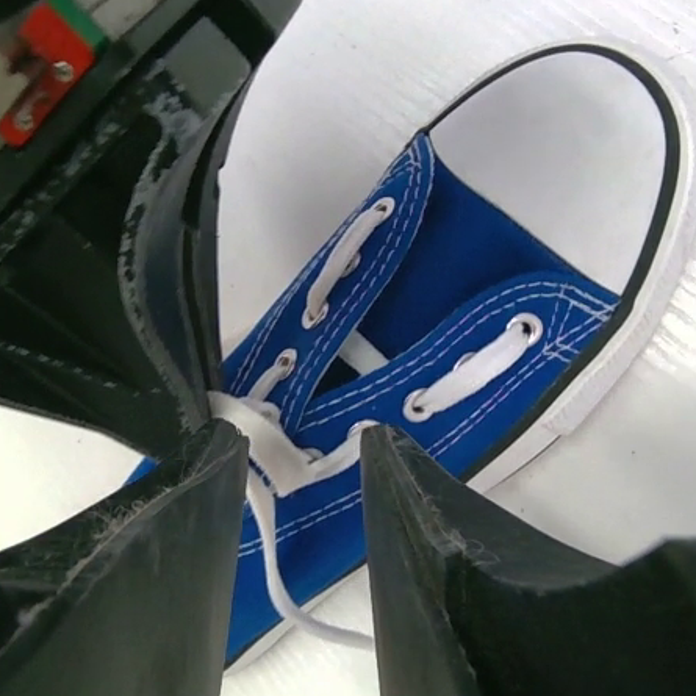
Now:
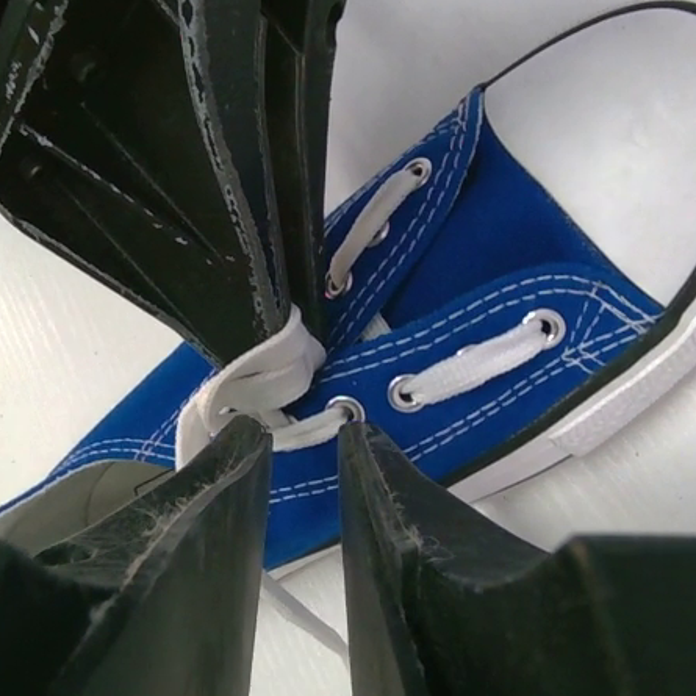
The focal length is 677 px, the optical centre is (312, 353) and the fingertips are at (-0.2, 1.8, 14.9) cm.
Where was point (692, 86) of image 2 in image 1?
[608, 113]
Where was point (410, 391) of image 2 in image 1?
[422, 404]
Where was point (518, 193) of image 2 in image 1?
[479, 217]
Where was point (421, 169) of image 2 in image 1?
[386, 206]
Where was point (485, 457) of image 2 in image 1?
[493, 449]
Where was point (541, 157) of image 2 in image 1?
[494, 184]
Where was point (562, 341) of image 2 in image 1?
[541, 338]
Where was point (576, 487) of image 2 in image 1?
[570, 464]
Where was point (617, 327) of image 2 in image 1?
[584, 319]
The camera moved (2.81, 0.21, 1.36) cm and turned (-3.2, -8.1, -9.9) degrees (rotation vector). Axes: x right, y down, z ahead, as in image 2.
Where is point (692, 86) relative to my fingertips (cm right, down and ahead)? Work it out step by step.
Same point in image 1: (608, 113)
Lens distortion: small
Corrected for the turn = (608, 113) rotated by (3.2, 8.1, 9.9) degrees = (784, 117)
Shift in x = 784 - 692 = 92 px
Pixels from centre = 784 - 312 = 472 px
Depth = (focal length · move right - pixels from centre · move ahead) / shift = (677 · 2.81 - 472 · 1.36) / 92 = (1902.37 - 641.92) / 92 = 1260.45 / 92 = 13.7 cm
Right of the camera = (x - centre x) · depth / focal length = (692 - 312) · 13.7 / 677 = 7.7 cm
Down from the camera = (y - centre y) · depth / focal length = (86 - 353) · 13.7 / 677 = -5.4 cm
Offset = (right, down, depth) - fingertips = (7.7, -5.4, 13.7) - (-0.2, 1.8, 14.9) = (7.9, -7.2, -1.2) cm
Between the fingers? no
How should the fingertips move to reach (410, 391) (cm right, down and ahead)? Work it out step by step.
Same point in image 1: (422, 404)
Lens distortion: small
Corrected for the turn = (422, 404) rotated by (3.2, 8.1, 9.9) degrees = (515, 394)
Shift in x = 515 - 410 = 105 px
Pixels from centre = 515 - 312 = 203 px
Depth = (focal length · move right - pixels from centre · move ahead) / shift = (677 · 2.81 - 203 · 1.36) / 105 = (1902.37 - 276.08) / 105 = 1626.29 / 105 = 15.5 cm
Right of the camera = (x - centre x) · depth / focal length = (410 - 312) · 15.5 / 677 = 2.2 cm
Down from the camera = (y - centre y) · depth / focal length = (391 - 353) · 15.5 / 677 = 0.9 cm
Offset = (right, down, depth) - fingertips = (2.2, 0.9, 15.5) - (-0.2, 1.8, 14.9) = (2.4, -0.9, 0.6) cm
Between the fingers? maybe
